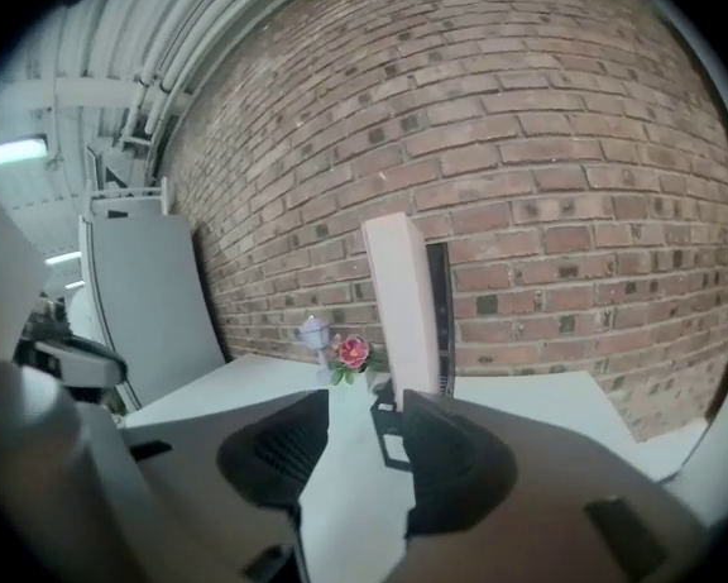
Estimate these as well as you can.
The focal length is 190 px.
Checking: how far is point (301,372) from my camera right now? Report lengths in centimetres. Around 57.4 centimetres.
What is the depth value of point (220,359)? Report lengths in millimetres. 845 millimetres from the camera.
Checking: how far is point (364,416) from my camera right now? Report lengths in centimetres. I'd estimate 34.5 centimetres.
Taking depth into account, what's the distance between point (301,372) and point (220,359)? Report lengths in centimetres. Roughly 63.1 centimetres in a straight line.
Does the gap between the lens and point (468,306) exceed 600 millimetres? No
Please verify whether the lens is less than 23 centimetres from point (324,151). No
